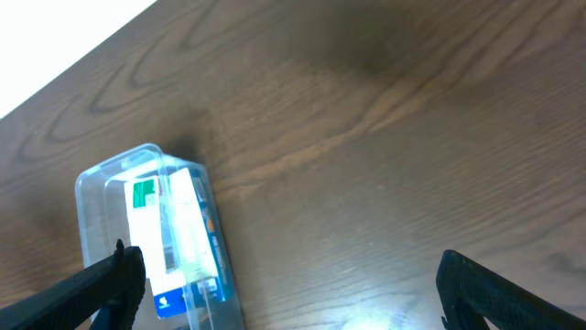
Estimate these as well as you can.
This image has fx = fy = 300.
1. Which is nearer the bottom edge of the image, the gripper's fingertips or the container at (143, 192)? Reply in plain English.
The gripper's fingertips are closer to the bottom edge than the container at (143, 192).
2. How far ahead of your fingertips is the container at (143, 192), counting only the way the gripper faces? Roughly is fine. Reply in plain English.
Looking down the gripper's axis, the fingertips are behind the container at (143, 192) by 247 millimetres.
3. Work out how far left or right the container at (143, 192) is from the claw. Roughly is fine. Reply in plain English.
The side-to-side move that centers the gripper on the container at (143, 192) is 185 millimetres left.
